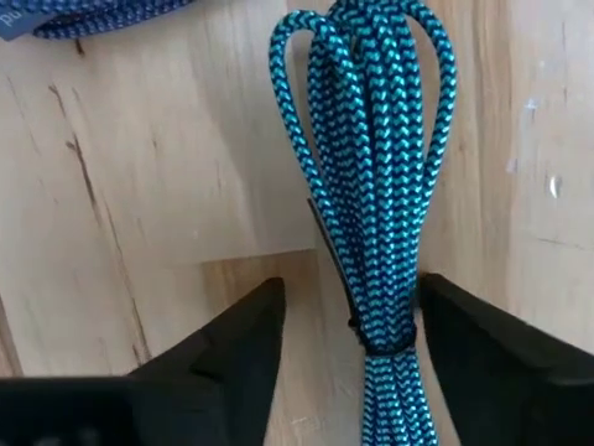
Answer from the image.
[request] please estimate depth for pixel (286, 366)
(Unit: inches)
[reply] 4.0 in
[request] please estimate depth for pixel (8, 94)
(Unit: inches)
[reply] 3.5 in
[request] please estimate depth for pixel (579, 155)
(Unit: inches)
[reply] 3.4 in
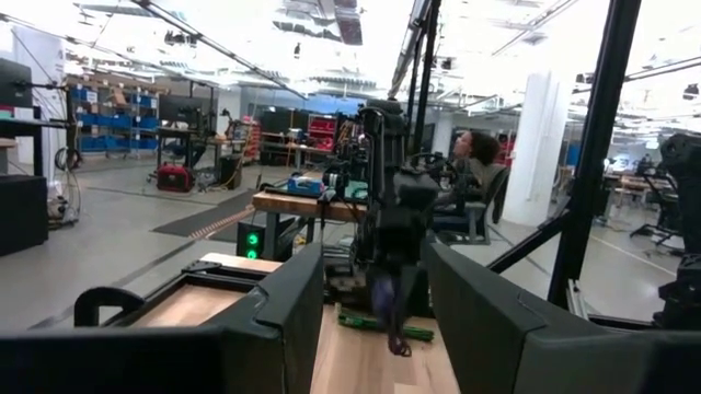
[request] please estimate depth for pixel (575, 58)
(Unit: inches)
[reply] 178.2 in
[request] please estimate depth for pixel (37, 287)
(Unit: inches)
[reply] 87.8 in
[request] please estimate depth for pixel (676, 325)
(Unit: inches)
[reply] 26.7 in
